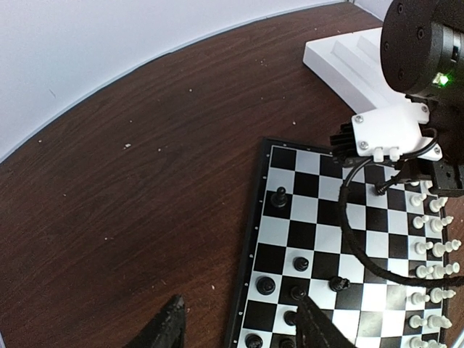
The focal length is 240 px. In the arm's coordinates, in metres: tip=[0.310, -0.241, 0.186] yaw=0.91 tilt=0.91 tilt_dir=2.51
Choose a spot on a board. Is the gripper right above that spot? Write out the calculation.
Board: pixel (371, 312)
Where the gripper would land: (245, 303)
Error right in the picture ≈ 0.141 m
Error up in the picture ≈ -0.022 m
Picture right, in the arm's axes = (cos(yaw), sin(yaw)) = (cos(0.91), sin(0.91)) = (0.614, 0.790)
Picture up, in the arm's axes = (-sin(yaw), cos(yaw)) = (-0.790, 0.614)
Move = error right × picture right + error up × picture up = 0.141 × (0.614, 0.790) + (-0.022) × (-0.790, 0.614) = (0.104, 0.098) m
Target = tip + move = (0.310, -0.241) + (0.104, 0.098) = (0.414, -0.143) m
Length of the move = √(0.104² + 0.098²) = 0.143 m
Lined up (within 0.02 m)? 0.143 ≥ 0.02, so no
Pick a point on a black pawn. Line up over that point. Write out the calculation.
Black pawn: pixel (279, 199)
Where the gripper would land: (245, 303)
Error right in the picture ≈ 0.037 m
Error up in the picture ≈ 0.111 m
Picture right, in the arm's axes = (cos(yaw), sin(yaw)) = (cos(0.91), sin(0.91)) = (0.614, 0.790)
Picture up, in the arm's axes = (-sin(yaw), cos(yaw)) = (-0.790, 0.614)
Move = error right × picture right + error up × picture up = 0.037 × (0.614, 0.790) + 0.111 × (-0.790, 0.614) = (-0.065, 0.097) m
Target = tip + move = (0.310, -0.241) + (-0.065, 0.097) = (0.245, -0.144) m
Length of the move = √((-0.065)² + 0.097²) = 0.117 m
Lined up already (within 0.02 m)? 0.117 ≥ 0.02, so no
